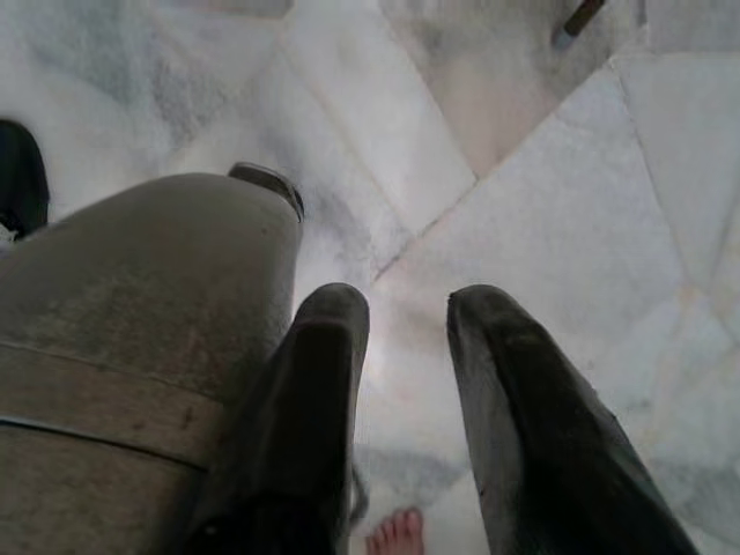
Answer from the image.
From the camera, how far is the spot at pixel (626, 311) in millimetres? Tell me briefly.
Close to 648 millimeters.
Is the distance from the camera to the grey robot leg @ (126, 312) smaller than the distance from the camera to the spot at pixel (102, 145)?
yes
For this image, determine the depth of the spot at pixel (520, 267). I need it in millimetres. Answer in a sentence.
The camera is 617 millimeters from the spot at pixel (520, 267).
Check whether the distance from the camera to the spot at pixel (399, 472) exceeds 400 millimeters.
yes
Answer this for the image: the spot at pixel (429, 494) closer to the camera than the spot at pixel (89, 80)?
no
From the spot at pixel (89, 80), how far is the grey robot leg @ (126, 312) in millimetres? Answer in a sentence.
They're about 579 millimeters apart.
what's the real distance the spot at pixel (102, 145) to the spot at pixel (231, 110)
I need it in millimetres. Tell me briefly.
Looks like 163 millimeters.
